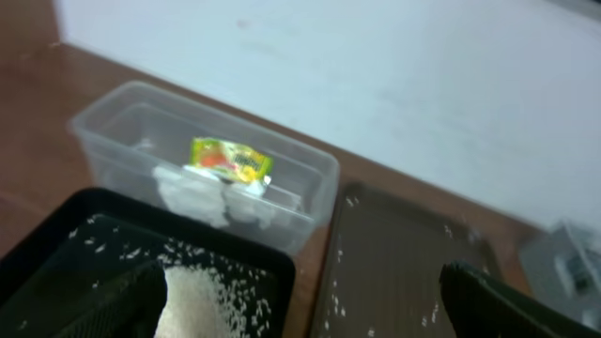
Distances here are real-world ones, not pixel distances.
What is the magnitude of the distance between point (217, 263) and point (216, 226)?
0.048m

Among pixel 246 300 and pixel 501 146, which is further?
pixel 501 146

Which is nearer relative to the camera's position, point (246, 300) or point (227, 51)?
point (246, 300)

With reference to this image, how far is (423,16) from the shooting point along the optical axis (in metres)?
0.466

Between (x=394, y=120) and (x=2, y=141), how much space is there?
609mm

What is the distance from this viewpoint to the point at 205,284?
0.355m

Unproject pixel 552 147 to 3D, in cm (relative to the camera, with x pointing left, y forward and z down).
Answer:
(-45.6, 55.1, -4.0)

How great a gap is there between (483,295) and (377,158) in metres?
0.578

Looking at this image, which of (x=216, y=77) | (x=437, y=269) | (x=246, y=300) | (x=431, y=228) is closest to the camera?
(x=246, y=300)

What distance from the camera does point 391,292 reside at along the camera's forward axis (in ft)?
1.394

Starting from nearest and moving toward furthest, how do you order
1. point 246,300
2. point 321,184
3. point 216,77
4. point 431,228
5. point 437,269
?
point 246,300 → point 321,184 → point 437,269 → point 431,228 → point 216,77

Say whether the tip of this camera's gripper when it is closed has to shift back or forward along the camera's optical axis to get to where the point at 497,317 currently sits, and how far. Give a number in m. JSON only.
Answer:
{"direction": "back", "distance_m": 0.024}

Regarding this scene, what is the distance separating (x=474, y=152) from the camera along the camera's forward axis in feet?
1.929

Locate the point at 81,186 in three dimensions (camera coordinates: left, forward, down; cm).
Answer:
(29.2, 39.8, 2.2)

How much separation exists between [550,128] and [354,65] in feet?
1.189

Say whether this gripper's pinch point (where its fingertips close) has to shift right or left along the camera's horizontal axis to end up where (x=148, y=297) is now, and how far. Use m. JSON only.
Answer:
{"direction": "left", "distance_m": 0.042}

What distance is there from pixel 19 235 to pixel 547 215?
889mm

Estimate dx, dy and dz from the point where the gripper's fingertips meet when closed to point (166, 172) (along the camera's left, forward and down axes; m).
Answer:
(0.157, 0.259, -0.031)

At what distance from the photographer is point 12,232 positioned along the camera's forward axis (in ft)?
1.092

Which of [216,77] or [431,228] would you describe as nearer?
[431,228]

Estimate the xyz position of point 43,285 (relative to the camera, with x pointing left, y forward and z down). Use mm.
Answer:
(261, 304, 117)

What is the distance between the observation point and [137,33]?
57.5 centimetres

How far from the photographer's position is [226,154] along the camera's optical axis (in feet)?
1.487

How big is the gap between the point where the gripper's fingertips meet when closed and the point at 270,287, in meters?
0.307

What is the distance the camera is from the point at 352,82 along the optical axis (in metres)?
0.551

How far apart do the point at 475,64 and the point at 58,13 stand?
767mm

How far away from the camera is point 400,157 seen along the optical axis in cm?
62.8
